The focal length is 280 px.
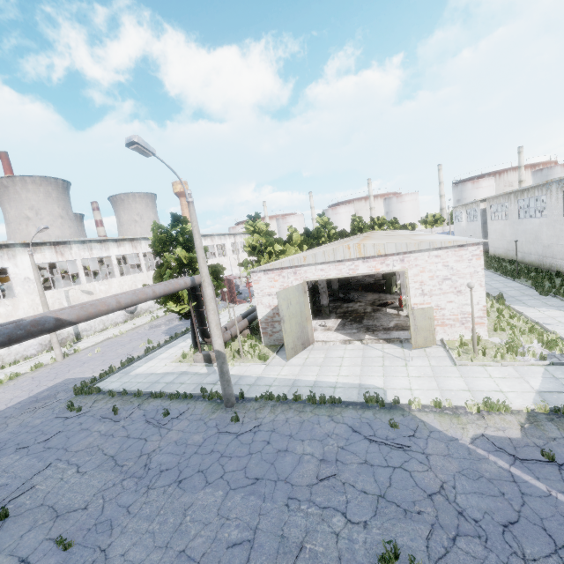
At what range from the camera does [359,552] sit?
228 inches

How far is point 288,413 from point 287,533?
4.48m

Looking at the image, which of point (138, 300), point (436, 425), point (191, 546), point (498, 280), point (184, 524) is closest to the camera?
point (191, 546)

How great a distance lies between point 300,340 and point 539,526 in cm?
1143

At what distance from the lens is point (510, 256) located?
33531 mm

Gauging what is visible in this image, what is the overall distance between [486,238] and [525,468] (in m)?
44.2

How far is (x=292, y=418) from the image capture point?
1052 centimetres

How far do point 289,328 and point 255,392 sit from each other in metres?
4.04

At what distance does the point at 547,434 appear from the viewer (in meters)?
7.96

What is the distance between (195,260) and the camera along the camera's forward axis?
17.5 m

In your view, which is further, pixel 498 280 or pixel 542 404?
pixel 498 280

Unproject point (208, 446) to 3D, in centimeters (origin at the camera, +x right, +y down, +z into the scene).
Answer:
(-253, 566, 971)

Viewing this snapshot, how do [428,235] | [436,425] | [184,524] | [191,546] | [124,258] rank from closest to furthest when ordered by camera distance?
[191,546]
[184,524]
[436,425]
[428,235]
[124,258]

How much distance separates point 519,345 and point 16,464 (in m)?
21.0

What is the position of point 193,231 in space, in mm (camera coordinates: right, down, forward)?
(-3442, -1970, 10961)

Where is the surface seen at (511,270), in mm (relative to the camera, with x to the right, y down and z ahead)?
(22323, -1157, 27422)

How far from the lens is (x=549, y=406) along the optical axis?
348 inches

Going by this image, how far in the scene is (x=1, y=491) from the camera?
9086 mm

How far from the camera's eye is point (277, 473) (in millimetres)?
8102

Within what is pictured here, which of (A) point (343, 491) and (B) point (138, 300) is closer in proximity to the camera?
(A) point (343, 491)

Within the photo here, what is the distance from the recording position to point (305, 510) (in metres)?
6.87

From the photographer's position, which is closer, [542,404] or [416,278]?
[542,404]

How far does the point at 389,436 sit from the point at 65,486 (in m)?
10.3
